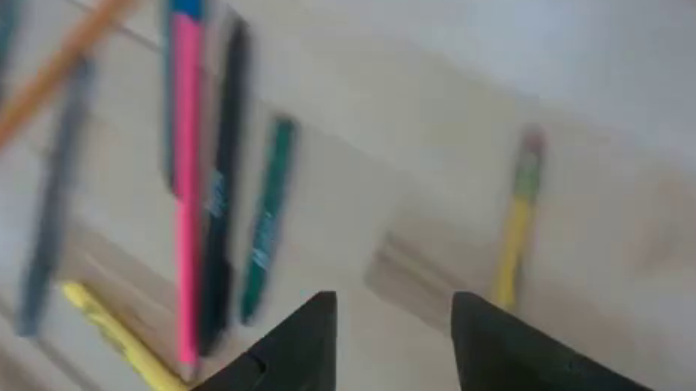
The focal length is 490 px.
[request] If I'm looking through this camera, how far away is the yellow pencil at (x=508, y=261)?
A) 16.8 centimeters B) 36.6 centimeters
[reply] A) 16.8 centimeters
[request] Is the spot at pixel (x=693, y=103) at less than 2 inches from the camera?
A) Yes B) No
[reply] B) No
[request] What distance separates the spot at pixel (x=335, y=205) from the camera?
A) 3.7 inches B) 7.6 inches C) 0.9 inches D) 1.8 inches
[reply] B) 7.6 inches
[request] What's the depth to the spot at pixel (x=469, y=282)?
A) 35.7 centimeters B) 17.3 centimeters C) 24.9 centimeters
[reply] B) 17.3 centimeters
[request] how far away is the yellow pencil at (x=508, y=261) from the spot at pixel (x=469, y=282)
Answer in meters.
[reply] 0.016 meters
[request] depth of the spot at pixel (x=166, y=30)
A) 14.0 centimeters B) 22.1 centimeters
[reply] B) 22.1 centimeters
